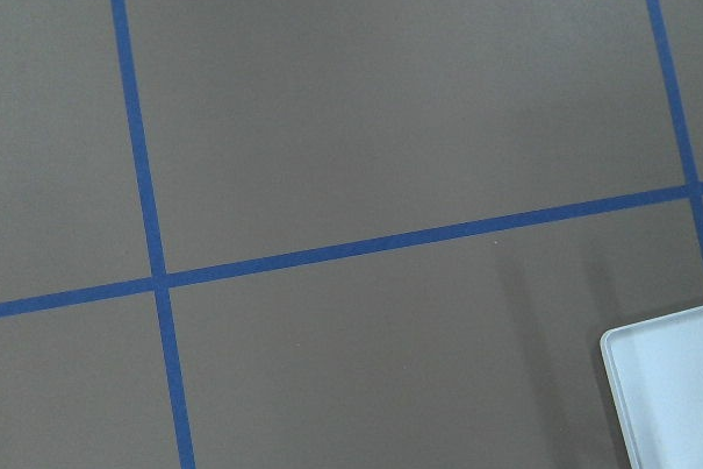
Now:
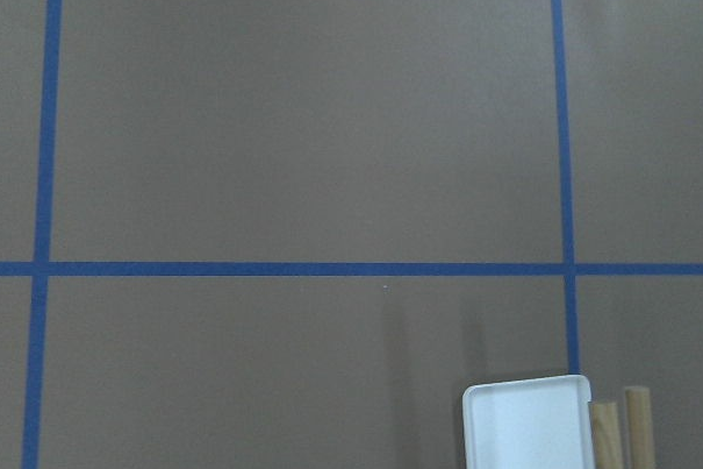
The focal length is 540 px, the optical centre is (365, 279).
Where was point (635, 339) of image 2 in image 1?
out of view
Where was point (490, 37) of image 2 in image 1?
out of view
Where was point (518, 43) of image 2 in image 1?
out of view
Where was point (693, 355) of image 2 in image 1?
out of view
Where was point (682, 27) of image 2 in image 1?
out of view
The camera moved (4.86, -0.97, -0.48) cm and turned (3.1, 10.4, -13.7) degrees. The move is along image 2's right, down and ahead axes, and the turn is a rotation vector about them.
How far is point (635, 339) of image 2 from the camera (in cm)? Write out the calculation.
In image 1: out of view, so can't triangulate
Estimated depth ~ 47.5 cm
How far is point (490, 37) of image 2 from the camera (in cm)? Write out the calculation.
In image 1: out of view, so can't triangulate
Estimated depth ~ 46.8 cm
